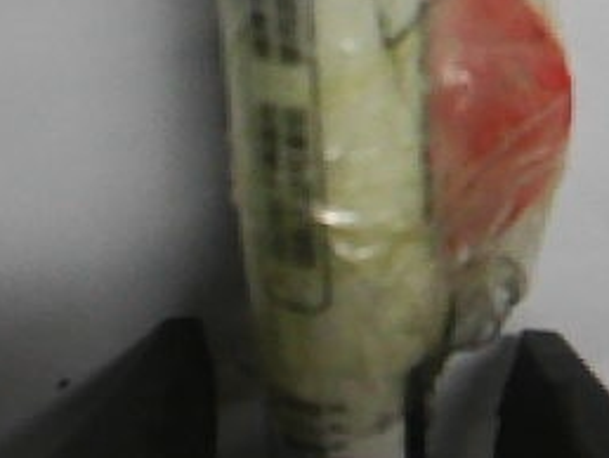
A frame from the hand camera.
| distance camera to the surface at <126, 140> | 10.1cm |
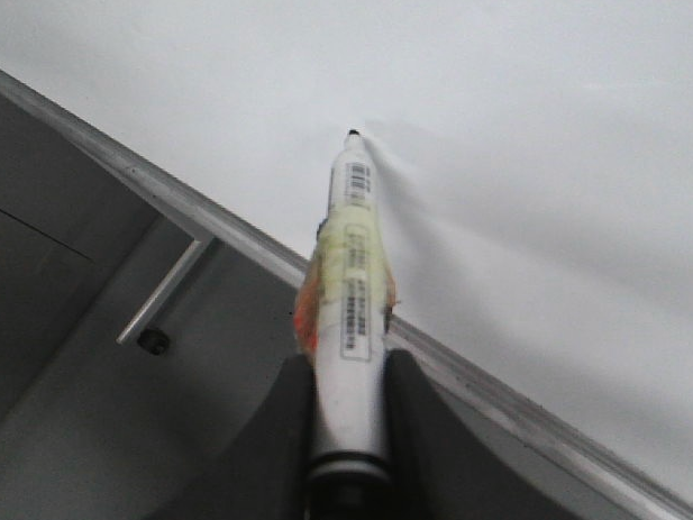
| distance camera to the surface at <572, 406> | 20.4cm |
